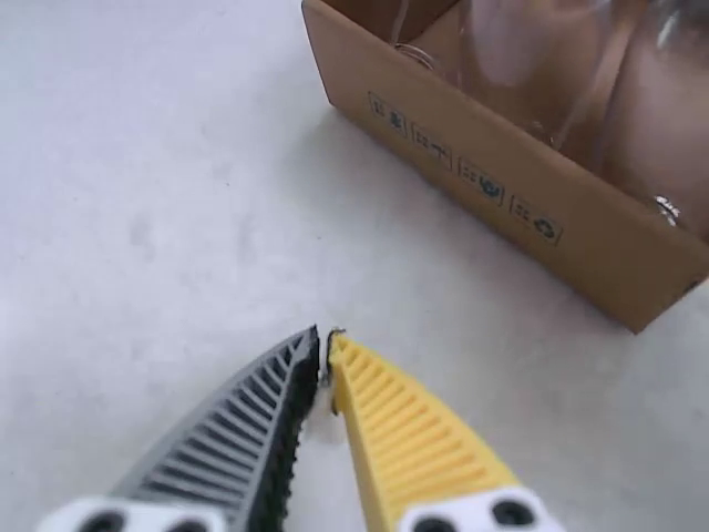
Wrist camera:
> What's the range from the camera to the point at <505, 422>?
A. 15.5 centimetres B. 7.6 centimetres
A
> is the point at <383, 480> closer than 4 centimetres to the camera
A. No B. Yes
A
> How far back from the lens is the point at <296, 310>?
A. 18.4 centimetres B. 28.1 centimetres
A
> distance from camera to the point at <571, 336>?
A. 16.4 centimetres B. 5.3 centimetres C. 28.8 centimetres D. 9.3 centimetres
A
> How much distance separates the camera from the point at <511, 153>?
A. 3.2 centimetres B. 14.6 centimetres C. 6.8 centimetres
B
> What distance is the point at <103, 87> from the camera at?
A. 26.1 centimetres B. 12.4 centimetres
A
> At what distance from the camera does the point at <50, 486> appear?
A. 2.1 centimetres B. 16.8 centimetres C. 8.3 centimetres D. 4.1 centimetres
B
